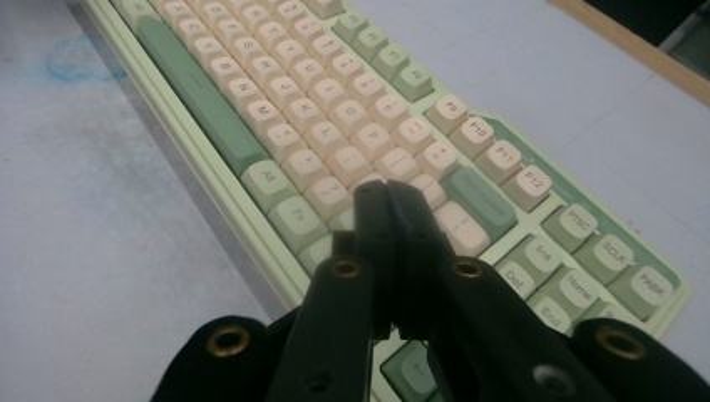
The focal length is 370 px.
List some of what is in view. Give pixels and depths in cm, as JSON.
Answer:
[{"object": "keys", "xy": [335, 126], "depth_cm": 19.0}]

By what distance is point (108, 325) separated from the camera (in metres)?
0.146

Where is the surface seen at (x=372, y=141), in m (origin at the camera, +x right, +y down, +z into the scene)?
(0.009, -0.030, 0.181)

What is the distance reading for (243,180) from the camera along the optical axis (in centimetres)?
16.7

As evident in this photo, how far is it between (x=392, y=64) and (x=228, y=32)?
96 mm

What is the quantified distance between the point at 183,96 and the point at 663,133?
1.120 feet

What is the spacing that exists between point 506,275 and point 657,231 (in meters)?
0.144

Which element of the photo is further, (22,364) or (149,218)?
(149,218)

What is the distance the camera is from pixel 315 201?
161 mm

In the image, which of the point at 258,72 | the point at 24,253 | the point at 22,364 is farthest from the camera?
the point at 258,72

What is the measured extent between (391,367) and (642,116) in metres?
0.296

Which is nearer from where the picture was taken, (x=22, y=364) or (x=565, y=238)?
(x=22, y=364)

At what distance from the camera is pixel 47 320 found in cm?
14.3

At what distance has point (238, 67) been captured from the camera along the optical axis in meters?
0.196

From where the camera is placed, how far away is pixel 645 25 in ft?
4.232

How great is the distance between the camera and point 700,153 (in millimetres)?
274

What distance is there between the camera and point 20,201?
167mm

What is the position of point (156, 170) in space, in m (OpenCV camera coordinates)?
(-0.102, -0.016, 0.187)
